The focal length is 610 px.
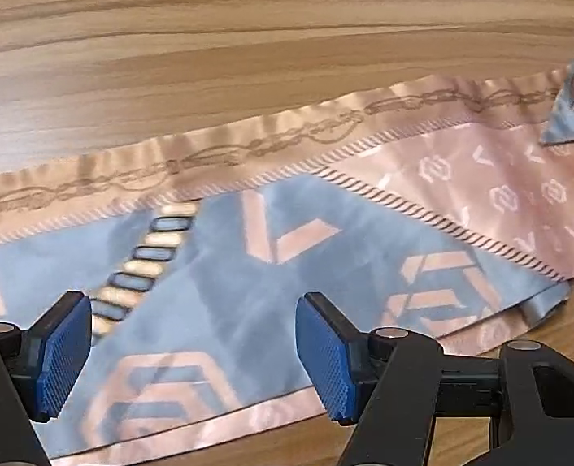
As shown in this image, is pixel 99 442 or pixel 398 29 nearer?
pixel 99 442

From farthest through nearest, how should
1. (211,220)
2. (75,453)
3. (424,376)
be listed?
(211,220) > (75,453) > (424,376)

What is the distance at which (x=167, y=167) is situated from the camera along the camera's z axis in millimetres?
290

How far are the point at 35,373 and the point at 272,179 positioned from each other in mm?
217

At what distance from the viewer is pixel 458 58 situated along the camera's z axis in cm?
37.4

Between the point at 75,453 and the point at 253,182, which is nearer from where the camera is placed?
the point at 75,453

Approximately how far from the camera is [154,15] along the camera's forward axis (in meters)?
0.34

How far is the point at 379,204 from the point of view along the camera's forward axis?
0.31 meters

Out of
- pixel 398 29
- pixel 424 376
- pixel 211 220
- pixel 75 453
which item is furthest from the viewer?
pixel 398 29

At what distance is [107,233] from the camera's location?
0.879 ft

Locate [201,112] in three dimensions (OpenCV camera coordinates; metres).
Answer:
(-0.045, -0.063, 0.311)

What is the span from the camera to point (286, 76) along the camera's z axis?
33.5 cm

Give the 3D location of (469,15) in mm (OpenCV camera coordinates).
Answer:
(134, -150, 399)

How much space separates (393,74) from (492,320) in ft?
0.52

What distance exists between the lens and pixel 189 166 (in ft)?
0.96

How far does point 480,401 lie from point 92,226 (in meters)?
0.21

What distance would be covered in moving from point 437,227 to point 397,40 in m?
0.13

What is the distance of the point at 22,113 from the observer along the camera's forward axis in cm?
28.7

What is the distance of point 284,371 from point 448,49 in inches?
9.44

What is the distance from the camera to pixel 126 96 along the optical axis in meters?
0.30

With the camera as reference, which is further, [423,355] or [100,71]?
[100,71]

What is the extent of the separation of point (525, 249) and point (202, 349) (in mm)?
179

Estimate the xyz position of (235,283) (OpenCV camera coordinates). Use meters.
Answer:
(-0.023, 0.023, 0.272)
